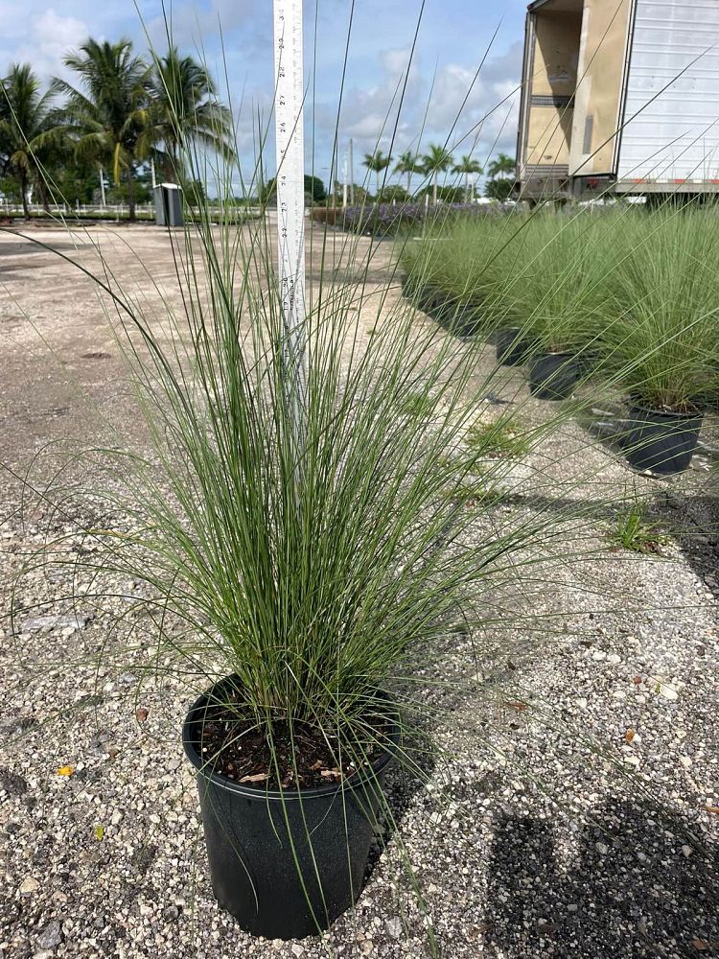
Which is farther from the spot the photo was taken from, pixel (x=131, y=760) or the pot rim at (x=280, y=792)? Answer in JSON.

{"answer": "pixel (x=131, y=760)"}

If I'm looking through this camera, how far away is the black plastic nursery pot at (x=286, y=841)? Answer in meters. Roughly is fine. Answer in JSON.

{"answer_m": 1.3}

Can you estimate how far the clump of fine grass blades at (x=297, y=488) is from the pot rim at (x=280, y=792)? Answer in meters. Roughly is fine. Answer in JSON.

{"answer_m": 0.4}

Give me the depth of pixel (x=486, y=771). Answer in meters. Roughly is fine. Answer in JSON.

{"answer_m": 1.7}

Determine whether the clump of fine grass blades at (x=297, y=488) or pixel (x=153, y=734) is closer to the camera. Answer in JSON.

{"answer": "clump of fine grass blades at (x=297, y=488)"}

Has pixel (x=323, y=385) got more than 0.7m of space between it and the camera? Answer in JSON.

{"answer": true}

